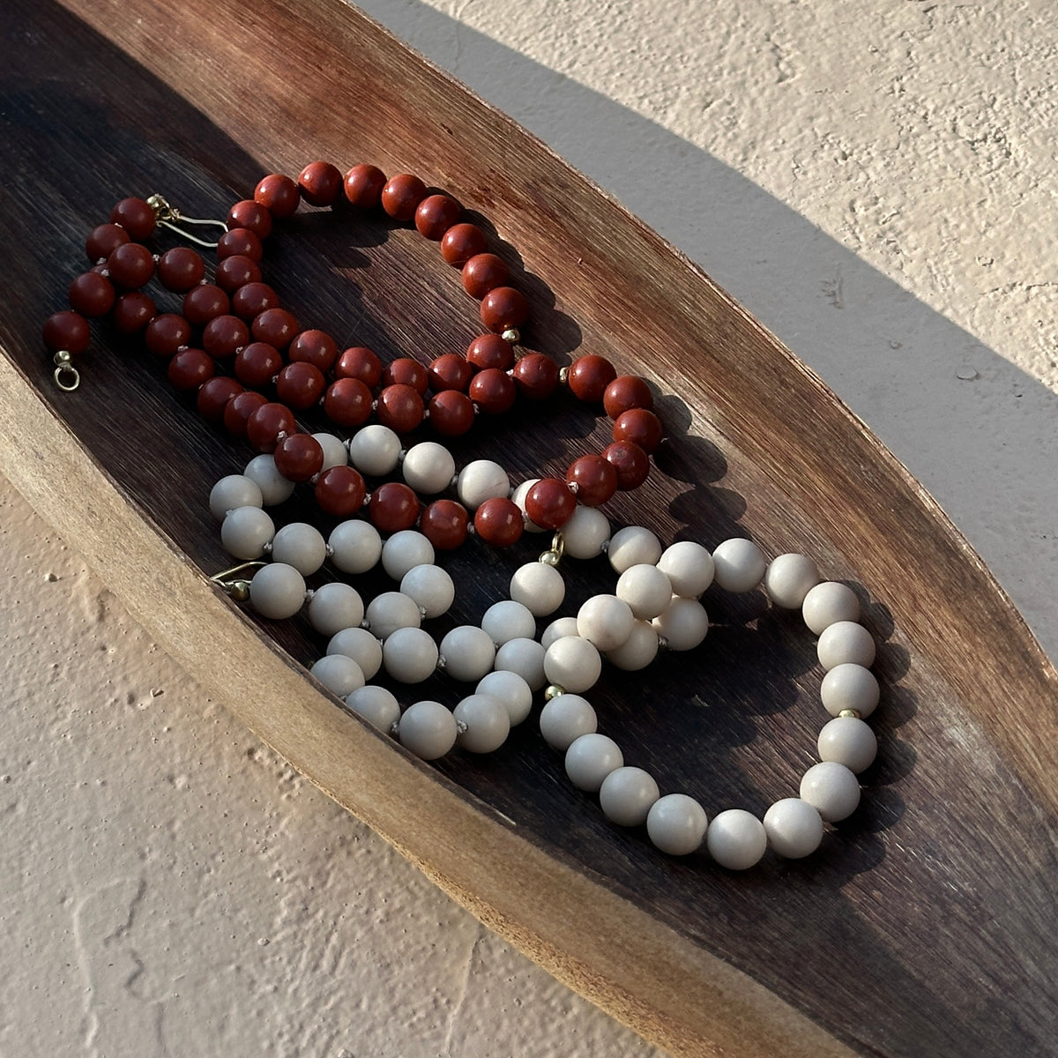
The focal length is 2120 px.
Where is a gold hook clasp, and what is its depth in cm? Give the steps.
Pixel: (179, 218)
Endpoints: (147, 202), (216, 243)
Size in pixels = √((216 − 147)² + (243 − 202)²) = 80 px
True size ≈ 1.5 cm
Distance from the camera = focal length × true size ÷ size in pixels = 2120 × 1.5 ÷ 80 = 39.8 cm
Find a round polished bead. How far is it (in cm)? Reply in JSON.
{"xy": [676, 824], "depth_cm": 31.3}
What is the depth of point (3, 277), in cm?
37.7
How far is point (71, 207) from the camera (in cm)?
39.2
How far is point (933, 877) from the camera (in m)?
0.310
